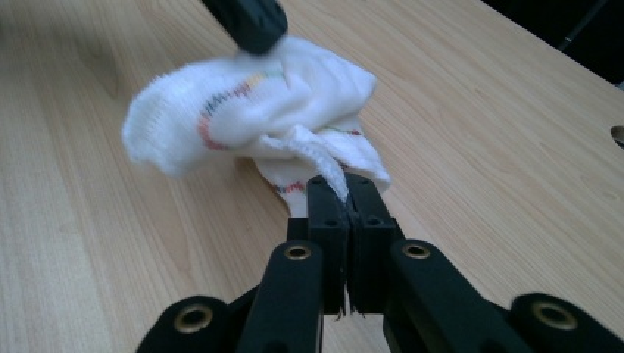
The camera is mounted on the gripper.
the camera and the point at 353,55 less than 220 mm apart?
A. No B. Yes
A.

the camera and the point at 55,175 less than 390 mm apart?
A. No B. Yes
B.

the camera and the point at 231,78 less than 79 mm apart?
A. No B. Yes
A.

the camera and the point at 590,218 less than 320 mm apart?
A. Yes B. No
A.

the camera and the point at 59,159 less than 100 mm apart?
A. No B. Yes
A.

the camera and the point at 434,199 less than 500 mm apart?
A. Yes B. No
A.

